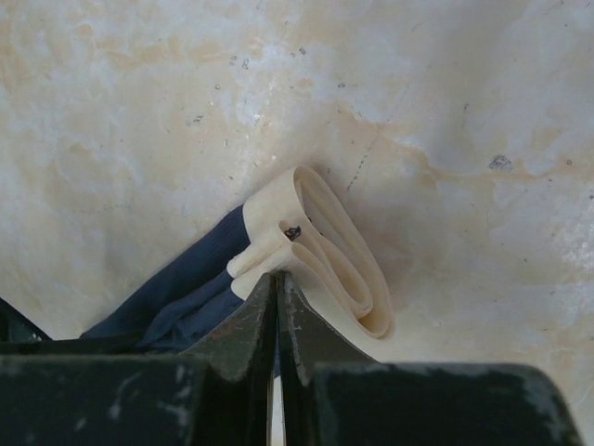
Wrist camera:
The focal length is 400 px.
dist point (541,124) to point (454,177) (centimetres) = 3
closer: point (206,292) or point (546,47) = point (546,47)
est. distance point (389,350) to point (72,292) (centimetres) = 24
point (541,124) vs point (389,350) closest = point (541,124)
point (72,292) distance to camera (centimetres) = 30
